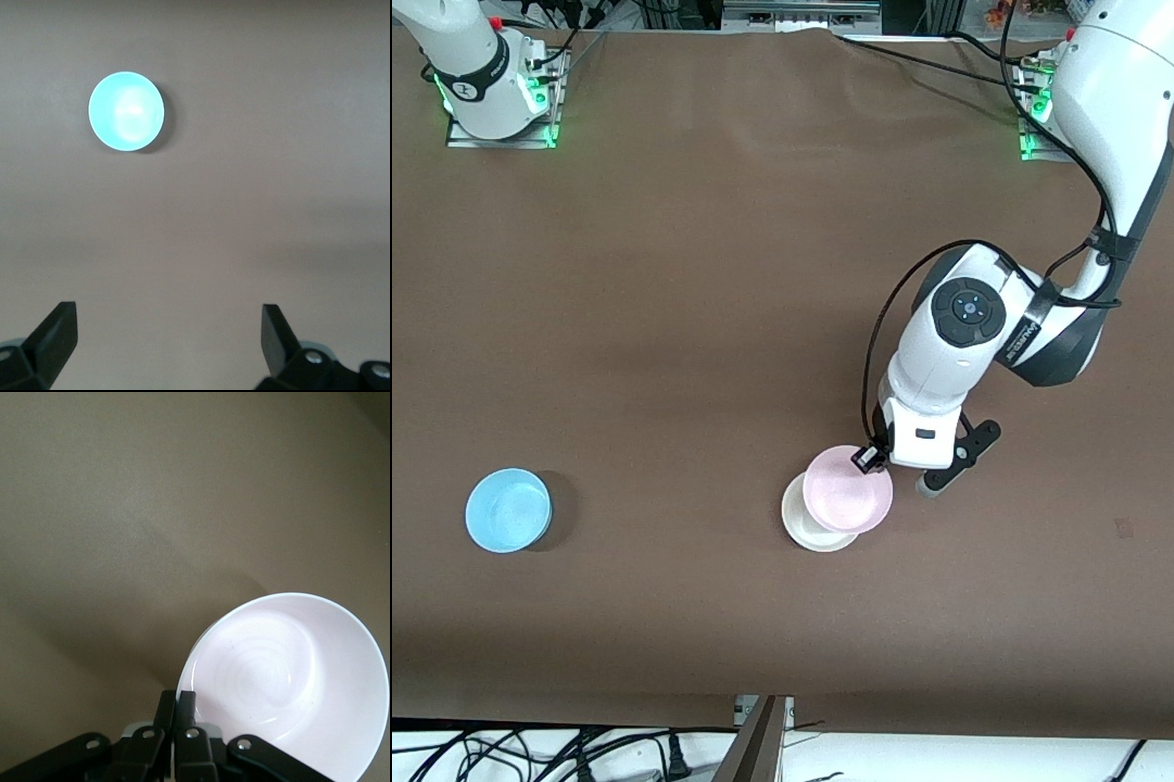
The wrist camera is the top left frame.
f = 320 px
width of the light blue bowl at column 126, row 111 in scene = 12 centimeters
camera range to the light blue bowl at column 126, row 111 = 53 centimeters
